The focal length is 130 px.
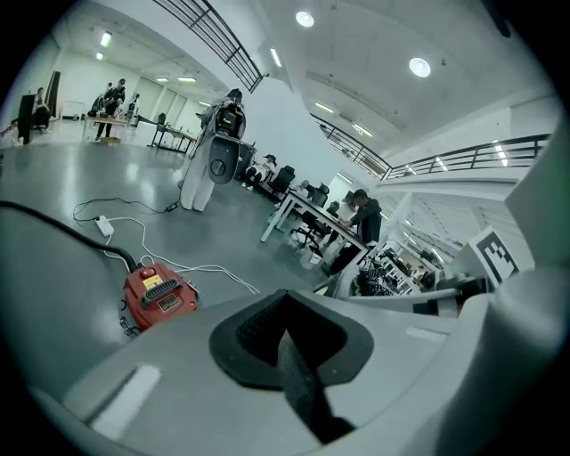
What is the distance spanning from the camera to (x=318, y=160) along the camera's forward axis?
378.5 centimetres

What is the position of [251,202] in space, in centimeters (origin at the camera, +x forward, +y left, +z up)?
(286.9, 72.4, 53.0)

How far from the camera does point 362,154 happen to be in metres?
4.673

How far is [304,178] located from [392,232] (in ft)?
9.431

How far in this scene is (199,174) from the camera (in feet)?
4.033

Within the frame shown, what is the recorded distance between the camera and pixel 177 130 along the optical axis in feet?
8.347

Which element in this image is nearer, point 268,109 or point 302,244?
point 302,244

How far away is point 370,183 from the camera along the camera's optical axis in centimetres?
477.4

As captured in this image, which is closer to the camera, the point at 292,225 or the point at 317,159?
the point at 292,225

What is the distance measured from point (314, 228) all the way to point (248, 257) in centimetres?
147.1

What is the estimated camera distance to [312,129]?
3.481m

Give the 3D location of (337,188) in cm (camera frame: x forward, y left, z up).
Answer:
(508.1, -210.1, 154.4)

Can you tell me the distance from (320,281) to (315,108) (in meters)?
7.526

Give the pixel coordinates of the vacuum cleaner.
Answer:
(158, 297)

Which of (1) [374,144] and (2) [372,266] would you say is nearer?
(2) [372,266]

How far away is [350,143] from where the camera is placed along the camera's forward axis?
466.5 centimetres

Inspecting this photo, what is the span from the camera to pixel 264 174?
11.893 feet

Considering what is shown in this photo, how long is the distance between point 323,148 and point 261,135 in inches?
77.09
